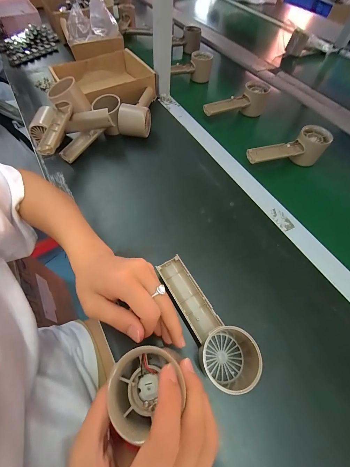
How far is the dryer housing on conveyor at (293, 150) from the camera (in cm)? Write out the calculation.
Edge pixels: (251, 164), (330, 131)
Actual span ~ 16.6 cm
Span in the image = sqrt((330 - 251)**2 + (164 - 131)**2) = 86 px
Focal length ~ 210 px
Depth = focal length * actual span / span in the image = 210 * 16.6 / 86 = 40.5 cm
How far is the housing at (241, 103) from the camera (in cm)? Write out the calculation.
Edge pixels: (203, 104), (265, 106)
Actual span ~ 14.6 cm
Span in the image = sqrt((265 - 203)**2 + (106 - 104)**2) = 62 px
Depth = focal length * actual span / span in the image = 210 * 14.6 / 62 = 49.5 cm
